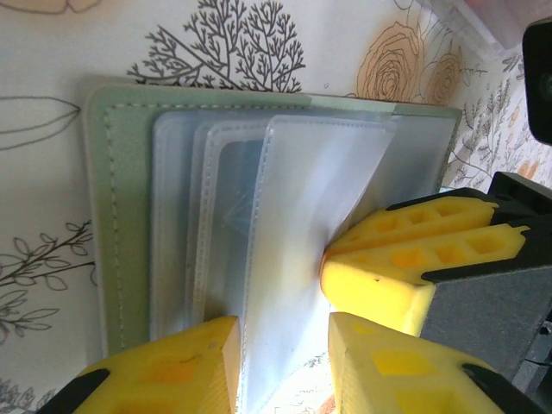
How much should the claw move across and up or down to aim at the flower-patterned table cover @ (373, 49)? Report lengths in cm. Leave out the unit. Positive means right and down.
(+2.8, -7.1)
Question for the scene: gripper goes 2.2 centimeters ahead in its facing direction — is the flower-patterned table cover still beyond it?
yes
